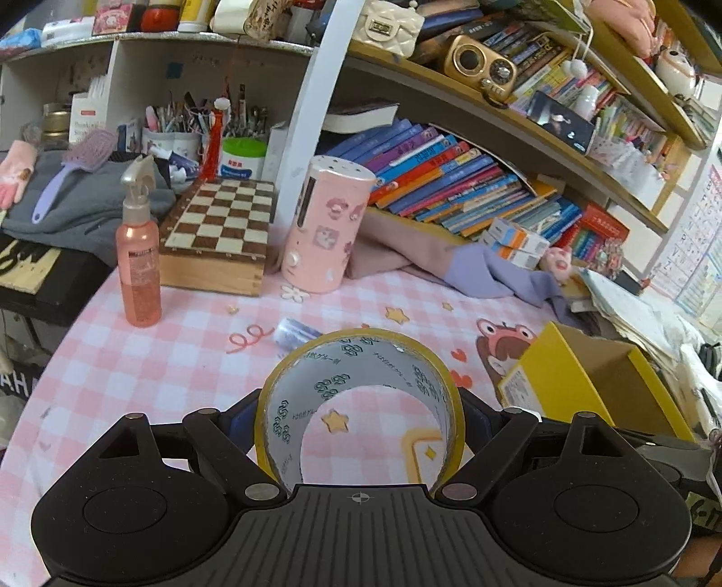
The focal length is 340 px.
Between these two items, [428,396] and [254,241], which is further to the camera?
[254,241]

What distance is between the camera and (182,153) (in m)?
0.565

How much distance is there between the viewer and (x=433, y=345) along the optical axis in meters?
0.433

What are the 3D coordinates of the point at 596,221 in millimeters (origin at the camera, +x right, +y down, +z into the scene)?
(608, -236, 701)

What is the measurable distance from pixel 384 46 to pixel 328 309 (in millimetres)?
407

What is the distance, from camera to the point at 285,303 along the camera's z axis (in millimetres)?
403

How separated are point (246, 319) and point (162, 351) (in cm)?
10.3

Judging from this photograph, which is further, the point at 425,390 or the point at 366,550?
the point at 425,390

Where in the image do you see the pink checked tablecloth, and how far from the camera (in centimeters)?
[158,384], 25.9 centimeters

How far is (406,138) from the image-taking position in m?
0.559

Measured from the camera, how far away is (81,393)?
0.214 m

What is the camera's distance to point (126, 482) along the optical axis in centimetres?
5.3

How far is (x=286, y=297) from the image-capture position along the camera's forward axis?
41.1cm

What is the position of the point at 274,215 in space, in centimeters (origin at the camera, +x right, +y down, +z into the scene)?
(-14.7, -16.1, 52.9)

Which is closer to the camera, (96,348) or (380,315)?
(96,348)

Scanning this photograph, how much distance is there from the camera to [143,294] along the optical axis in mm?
273

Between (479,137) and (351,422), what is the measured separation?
67.8 cm

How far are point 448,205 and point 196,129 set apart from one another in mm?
549
